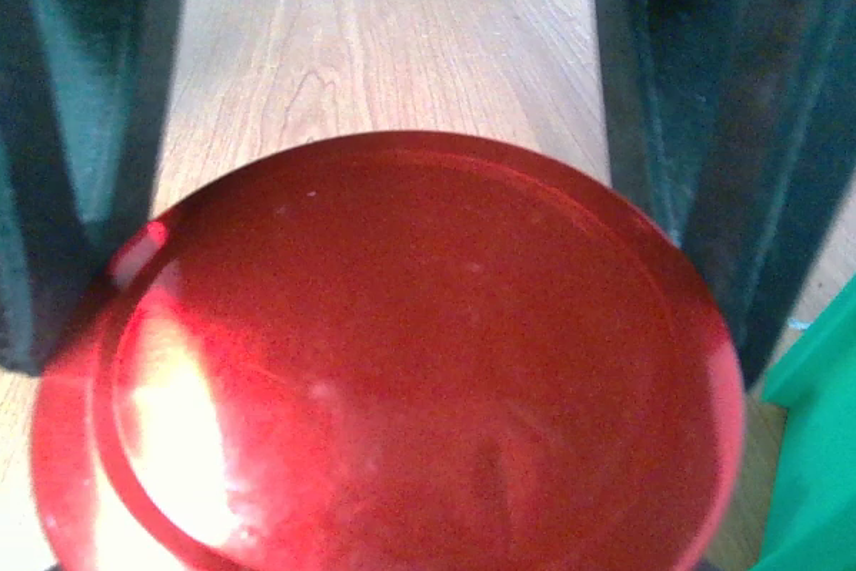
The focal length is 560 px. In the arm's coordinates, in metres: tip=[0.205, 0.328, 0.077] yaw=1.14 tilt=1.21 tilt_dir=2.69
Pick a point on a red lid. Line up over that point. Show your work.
Red lid: pixel (393, 410)
Going straight down, the gripper lands at: (405, 528)
Offset right in the image ≈ -0.003 m
Offset up in the image ≈ -0.012 m (measured parallel to the ground, though from here the point appears above the landing spot)
Image right, in the arm's axes = (cos(yaw), sin(yaw)) = (cos(1.14), sin(1.14)) = (0.418, 0.909)
Image up, in the arm's axes = (-sin(yaw), cos(yaw)) = (-0.909, 0.418)
Move = offset right × image right + offset up × image up = -0.003 × (0.418, 0.909) + (-0.012) × (-0.909, 0.418) = (0.010, -0.008) m
Target = tip + move = (0.205, 0.328) + (0.010, -0.008) = (0.215, 0.320) m
Distance to move = √(0.010² + (-0.008)²) = 0.013 m
Lined up to begin with (within 0.02 m)? 0.013 < 0.02, so yes
